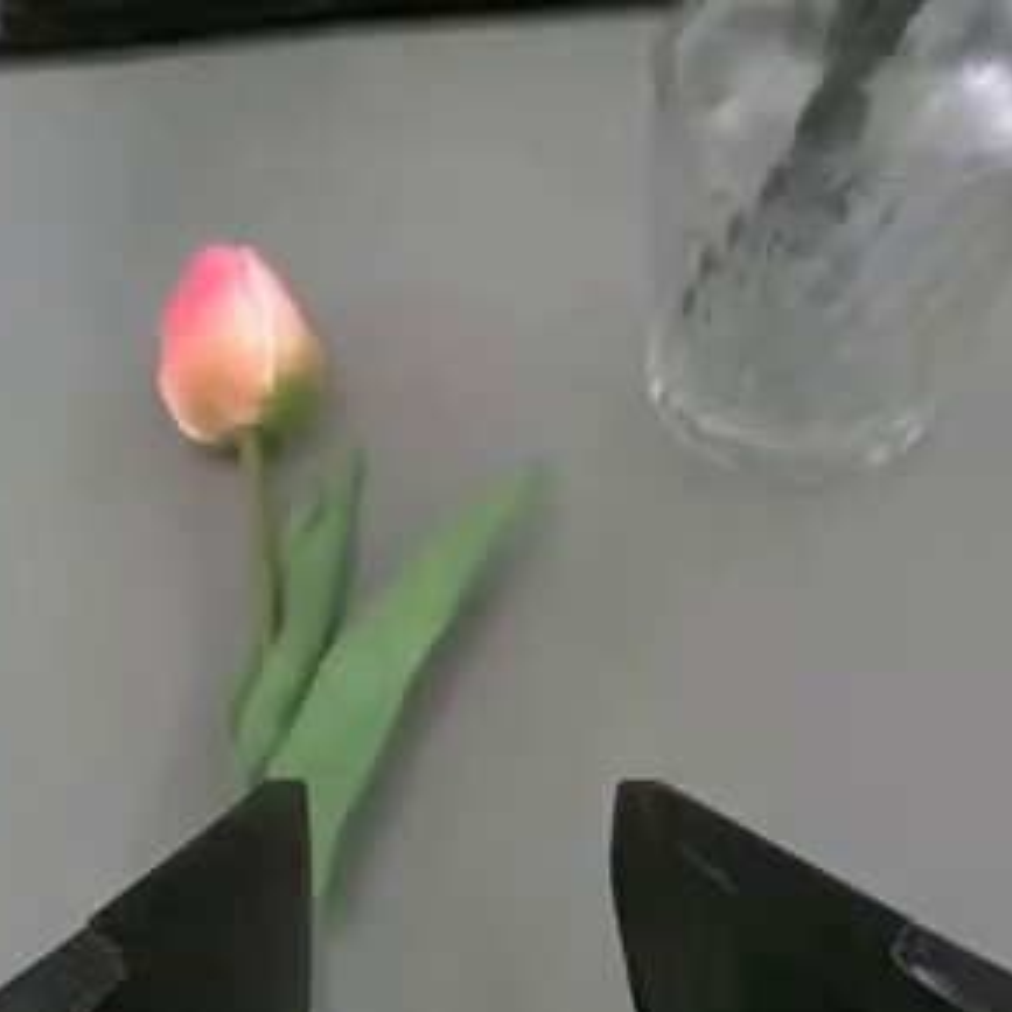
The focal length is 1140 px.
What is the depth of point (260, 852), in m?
0.088
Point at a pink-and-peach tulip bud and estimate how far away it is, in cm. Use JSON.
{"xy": [243, 355], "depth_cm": 22.8}
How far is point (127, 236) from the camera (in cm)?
28.6
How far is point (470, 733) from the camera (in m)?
0.198
